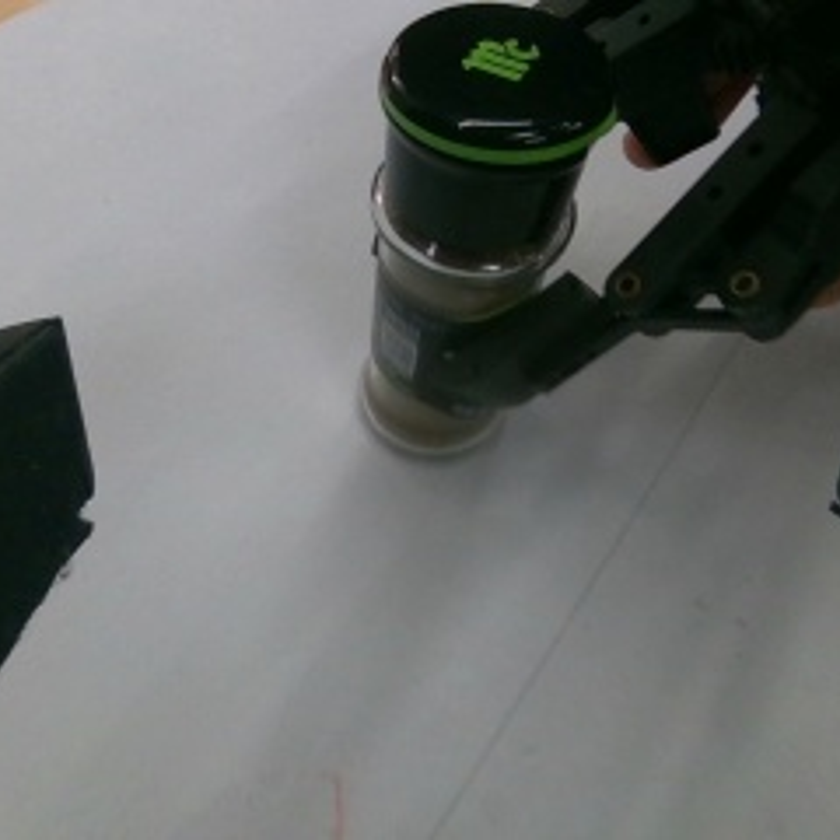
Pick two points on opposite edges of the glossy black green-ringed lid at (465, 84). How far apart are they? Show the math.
Real size ~ 3.8 cm
Endpoints: (383, 84), (610, 84)
Apparent size = 610 - 383 = 227 px
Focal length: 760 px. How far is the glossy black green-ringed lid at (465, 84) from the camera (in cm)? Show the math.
Depth = focal length * real size / apparent size = 760 * 3.8 / 227 = 12.7 cm
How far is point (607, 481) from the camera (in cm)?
21.3
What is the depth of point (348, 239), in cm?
25.2
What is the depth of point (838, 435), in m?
0.229
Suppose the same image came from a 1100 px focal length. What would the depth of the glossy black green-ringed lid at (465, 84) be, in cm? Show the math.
Depth = focal length * real size / apparent size = 1100 * 3.8 / 227 = 18.4 cm
